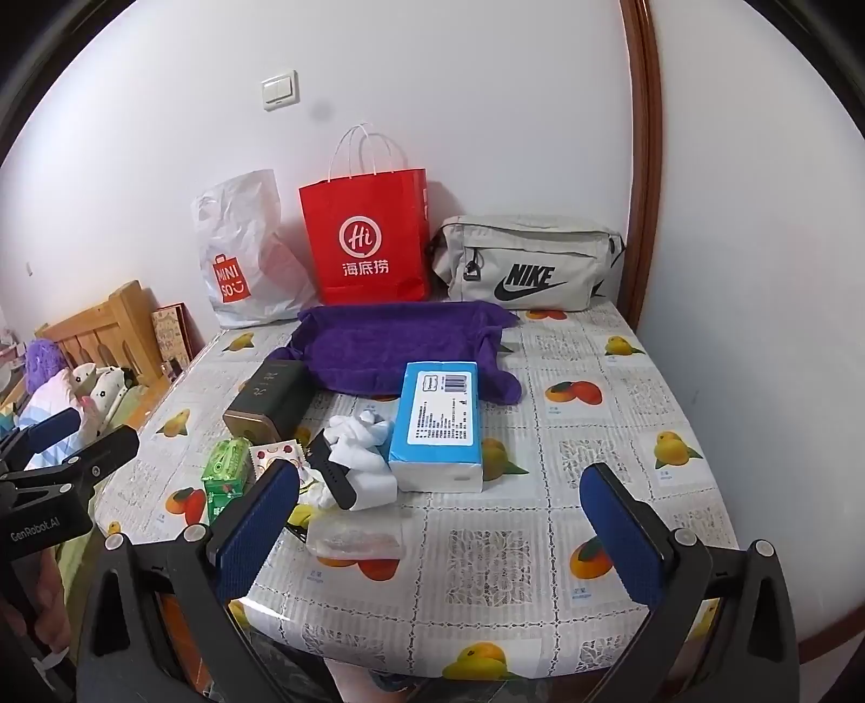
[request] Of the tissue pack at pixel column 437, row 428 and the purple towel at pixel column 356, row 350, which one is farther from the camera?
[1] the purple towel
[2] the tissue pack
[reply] 1
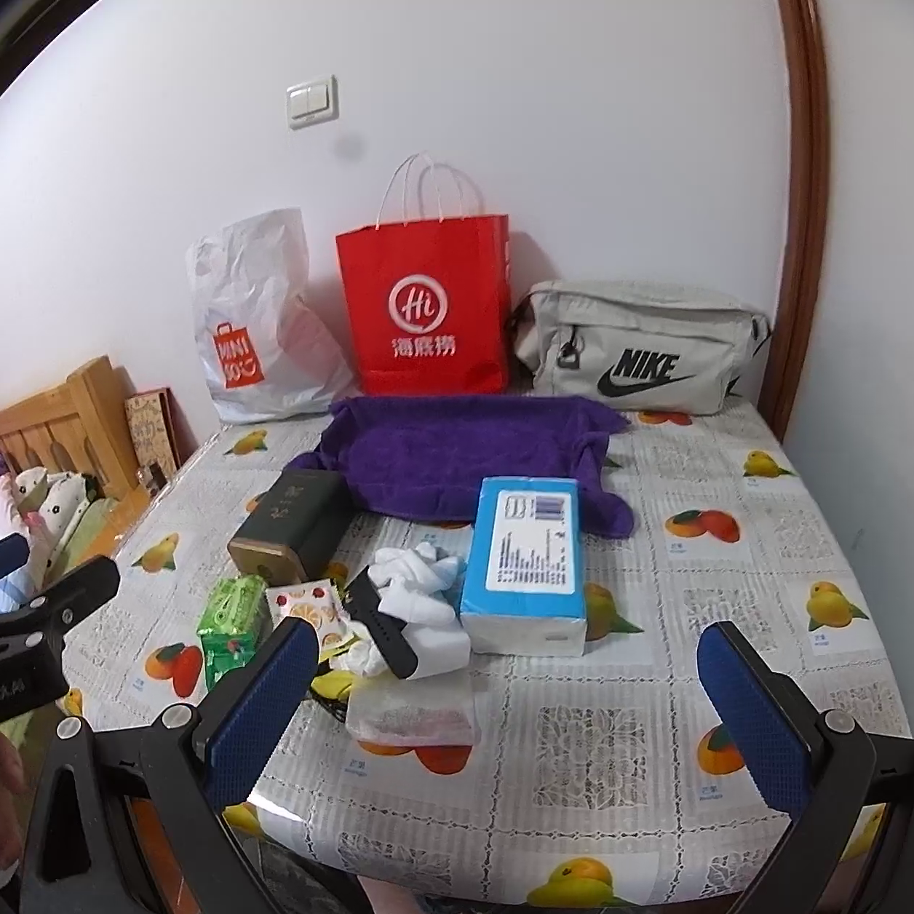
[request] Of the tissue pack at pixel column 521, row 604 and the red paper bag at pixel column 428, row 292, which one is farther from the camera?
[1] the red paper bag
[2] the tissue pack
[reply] 1
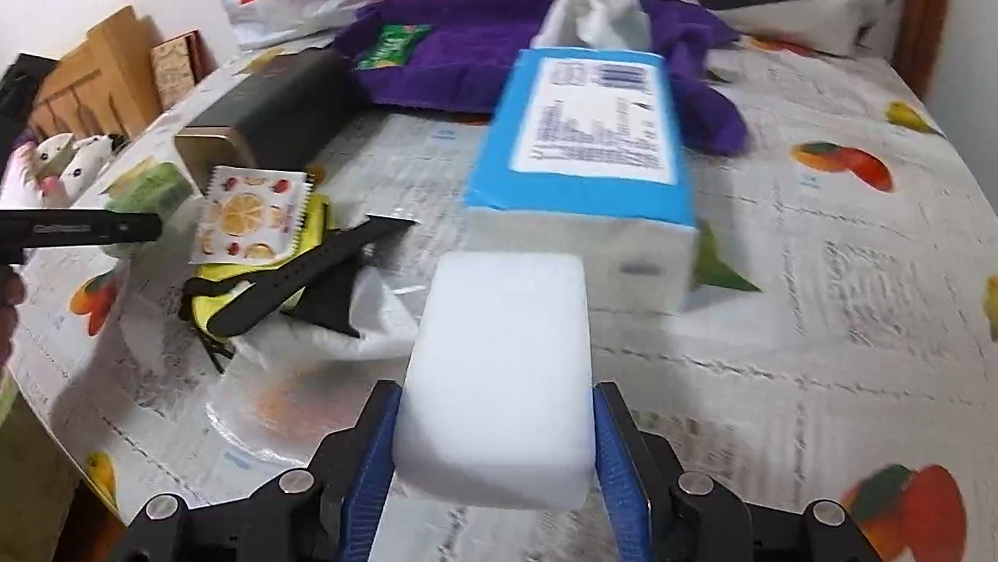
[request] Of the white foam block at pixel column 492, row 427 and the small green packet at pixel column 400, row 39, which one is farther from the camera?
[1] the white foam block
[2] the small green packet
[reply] 2
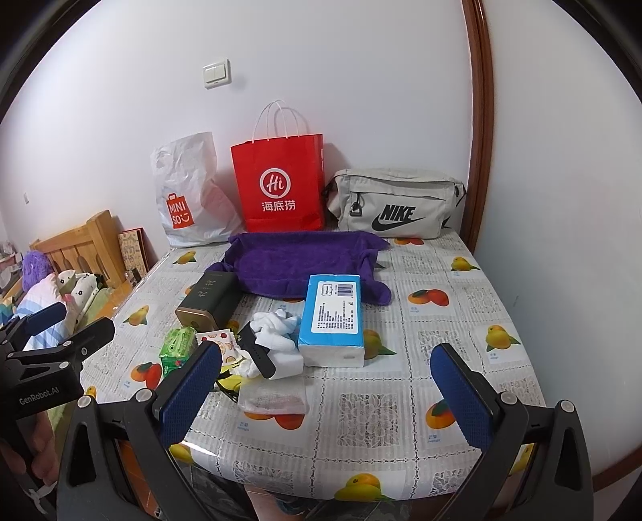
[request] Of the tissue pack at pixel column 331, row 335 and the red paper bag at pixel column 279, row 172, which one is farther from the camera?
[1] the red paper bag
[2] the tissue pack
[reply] 1
